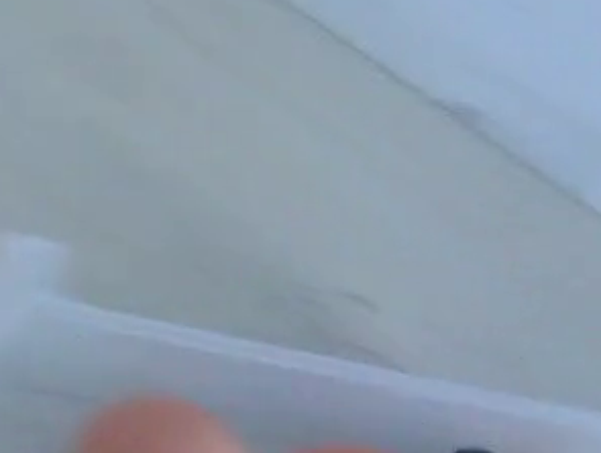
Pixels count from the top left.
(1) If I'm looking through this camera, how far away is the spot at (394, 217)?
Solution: 0.438 metres
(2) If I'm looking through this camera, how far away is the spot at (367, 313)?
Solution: 0.404 metres
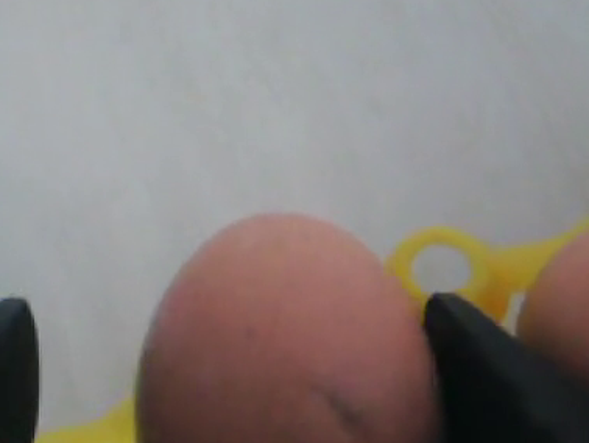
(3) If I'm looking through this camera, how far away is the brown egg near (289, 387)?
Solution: 0.094 metres
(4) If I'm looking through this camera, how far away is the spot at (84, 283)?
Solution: 0.191 metres
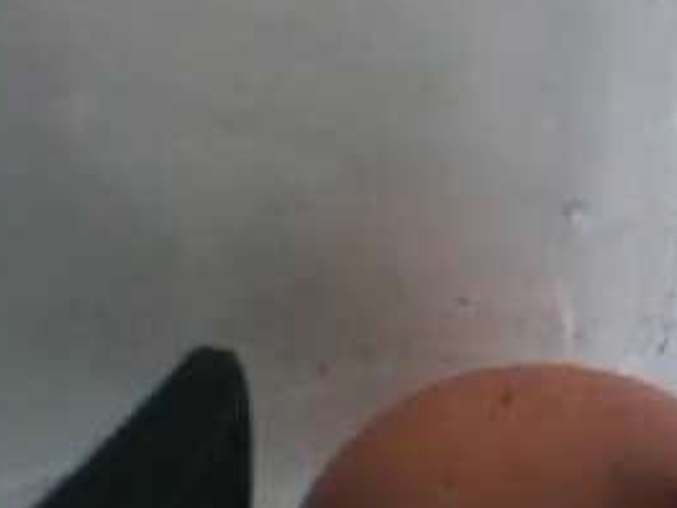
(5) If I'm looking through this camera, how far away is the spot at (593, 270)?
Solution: 0.157 metres
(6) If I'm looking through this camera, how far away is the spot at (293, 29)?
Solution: 0.125 metres
